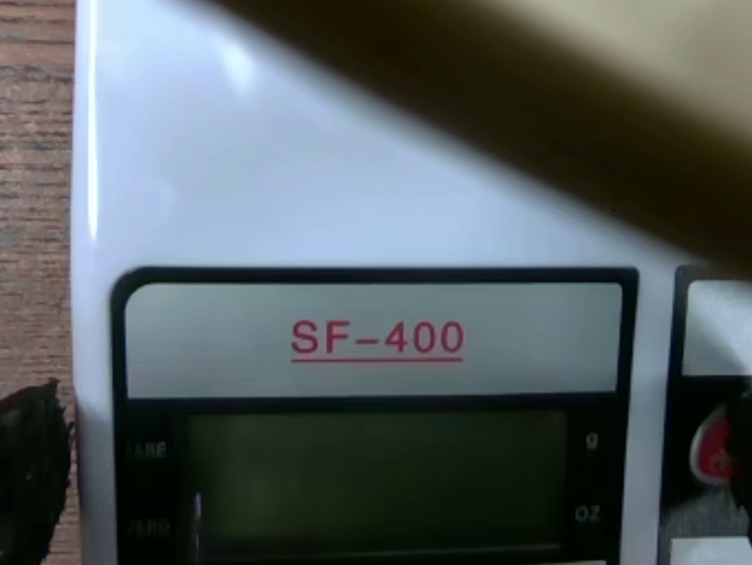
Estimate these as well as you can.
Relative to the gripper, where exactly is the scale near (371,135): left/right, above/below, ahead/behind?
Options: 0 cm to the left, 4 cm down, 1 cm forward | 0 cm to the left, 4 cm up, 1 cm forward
0 cm to the left, 4 cm up, 1 cm forward
